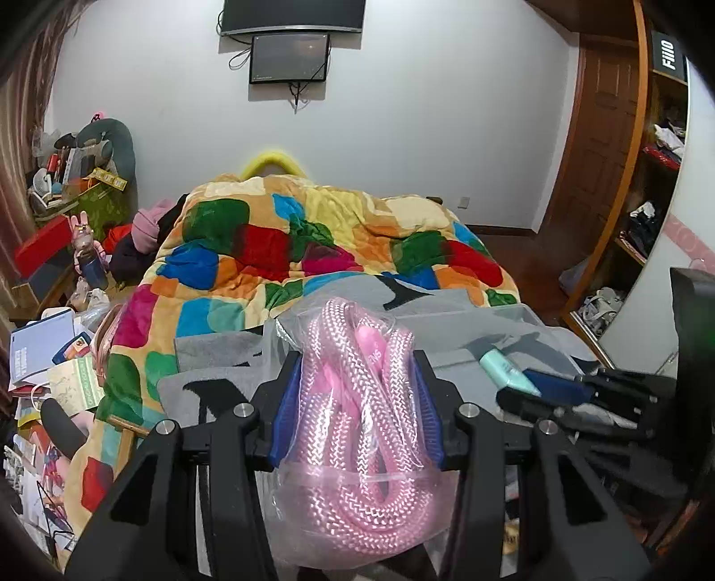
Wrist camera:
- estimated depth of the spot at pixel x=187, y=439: 6.3cm
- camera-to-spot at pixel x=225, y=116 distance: 116.2cm
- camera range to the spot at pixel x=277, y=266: 61.8cm
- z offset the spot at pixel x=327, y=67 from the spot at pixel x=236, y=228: 56.6cm
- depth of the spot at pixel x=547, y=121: 150.4cm
